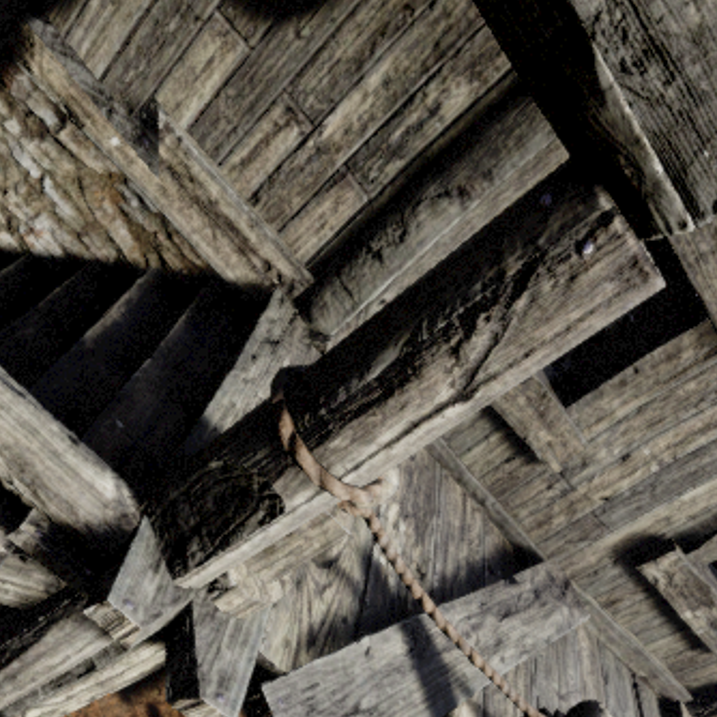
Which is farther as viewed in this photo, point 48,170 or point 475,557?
point 475,557

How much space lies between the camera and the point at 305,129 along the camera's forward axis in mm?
3927

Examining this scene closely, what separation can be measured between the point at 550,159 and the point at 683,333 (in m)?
1.32

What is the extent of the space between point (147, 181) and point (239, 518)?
247 centimetres

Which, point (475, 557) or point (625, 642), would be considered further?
point (625, 642)

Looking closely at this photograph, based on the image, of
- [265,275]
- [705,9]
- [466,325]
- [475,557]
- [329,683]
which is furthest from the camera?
[475,557]

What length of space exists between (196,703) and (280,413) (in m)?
1.07

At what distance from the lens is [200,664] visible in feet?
7.35

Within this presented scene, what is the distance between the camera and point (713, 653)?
5563 mm

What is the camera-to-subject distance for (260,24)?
12.2 feet

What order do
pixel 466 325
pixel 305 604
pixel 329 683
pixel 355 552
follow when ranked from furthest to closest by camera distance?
pixel 355 552 → pixel 305 604 → pixel 329 683 → pixel 466 325

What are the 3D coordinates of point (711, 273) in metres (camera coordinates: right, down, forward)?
(1.88, -0.41, 4.15)

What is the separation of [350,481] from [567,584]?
11.6ft

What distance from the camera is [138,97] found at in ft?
12.7

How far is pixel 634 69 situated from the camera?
1662 millimetres

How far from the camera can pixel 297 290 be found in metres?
4.22

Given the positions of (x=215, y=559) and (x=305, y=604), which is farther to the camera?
(x=305, y=604)

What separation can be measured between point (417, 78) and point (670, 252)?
12.3 ft

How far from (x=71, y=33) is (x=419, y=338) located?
291 cm

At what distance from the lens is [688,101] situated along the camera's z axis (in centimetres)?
169

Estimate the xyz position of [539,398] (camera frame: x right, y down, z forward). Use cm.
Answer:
(112, 28, 454)

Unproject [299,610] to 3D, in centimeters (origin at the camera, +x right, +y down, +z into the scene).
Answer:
(-25, 109, 282)

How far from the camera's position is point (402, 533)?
390 centimetres
